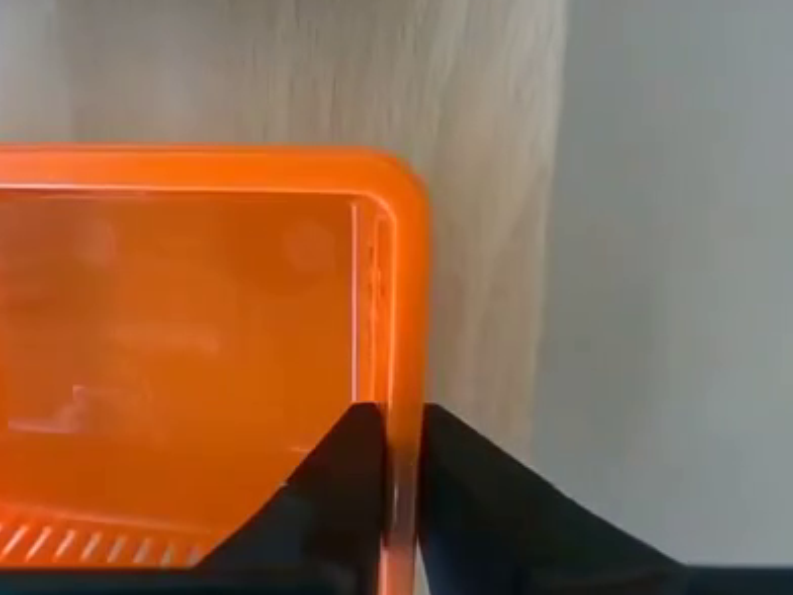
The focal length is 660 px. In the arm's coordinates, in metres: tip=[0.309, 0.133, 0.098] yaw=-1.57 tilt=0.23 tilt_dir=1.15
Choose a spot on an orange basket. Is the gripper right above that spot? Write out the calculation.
Orange basket: at (90, 353)
Where the gripper would land: (436, 307)
Offset right in the picture ≈ -0.097 m
Offset up in the picture ≈ -0.012 m
Picture right, in the arm's axes = (cos(yaw), sin(yaw)) = (cos(-1.57), sin(-1.57)) = (0.001, -1.000)
Picture up, in the arm's axes = (-sin(yaw), cos(yaw)) = (1.000, 0.001)
Move = offset right × picture right + offset up × picture up = -0.097 × (0.001, -1.000) + (-0.012) × (1.000, 0.001) = (-0.012, 0.097) m
New position = tip + move = (0.309, 0.133) + (-0.012, 0.097) = (0.297, 0.230) m
Length of the move = √((-0.012)² + 0.097²) = 0.098 m
Lined up (within 0.02 m)? 0.098 ≥ 0.02, so no
